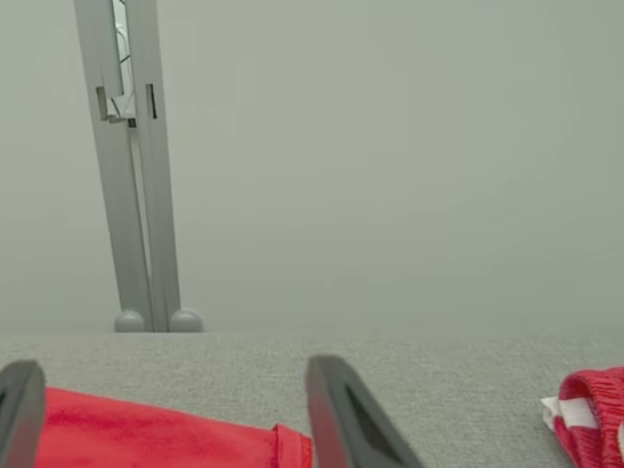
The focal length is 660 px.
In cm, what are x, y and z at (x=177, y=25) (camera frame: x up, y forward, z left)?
(20.4, 66.6, 13.2)

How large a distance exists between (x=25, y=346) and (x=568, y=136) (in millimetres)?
551

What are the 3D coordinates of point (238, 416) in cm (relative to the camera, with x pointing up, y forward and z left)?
(-10.3, 36.7, 4.0)

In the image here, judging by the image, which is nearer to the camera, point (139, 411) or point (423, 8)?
point (139, 411)

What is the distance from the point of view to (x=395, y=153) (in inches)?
28.40

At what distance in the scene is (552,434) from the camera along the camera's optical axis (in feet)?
1.21

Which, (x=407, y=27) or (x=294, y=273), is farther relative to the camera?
(x=294, y=273)

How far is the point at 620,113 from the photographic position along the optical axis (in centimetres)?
72.0

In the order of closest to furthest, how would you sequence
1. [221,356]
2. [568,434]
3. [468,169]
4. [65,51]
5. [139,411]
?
1. [139,411]
2. [568,434]
3. [221,356]
4. [65,51]
5. [468,169]

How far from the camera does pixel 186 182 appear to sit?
2.372 ft

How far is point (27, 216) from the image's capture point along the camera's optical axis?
0.73 meters

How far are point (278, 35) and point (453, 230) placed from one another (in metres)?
0.27

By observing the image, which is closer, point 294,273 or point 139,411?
point 139,411

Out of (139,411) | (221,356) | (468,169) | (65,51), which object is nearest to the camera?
(139,411)

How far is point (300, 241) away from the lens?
75.2 cm

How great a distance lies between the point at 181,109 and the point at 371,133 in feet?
0.64

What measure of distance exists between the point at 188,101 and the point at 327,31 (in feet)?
0.49

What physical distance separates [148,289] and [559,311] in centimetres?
45.3

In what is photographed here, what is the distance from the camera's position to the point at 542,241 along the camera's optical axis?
76.2cm

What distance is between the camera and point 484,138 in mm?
721

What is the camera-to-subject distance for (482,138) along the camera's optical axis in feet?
2.37

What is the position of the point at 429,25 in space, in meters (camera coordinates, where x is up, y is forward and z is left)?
(0.189, 0.681, -0.102)

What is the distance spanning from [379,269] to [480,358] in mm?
319
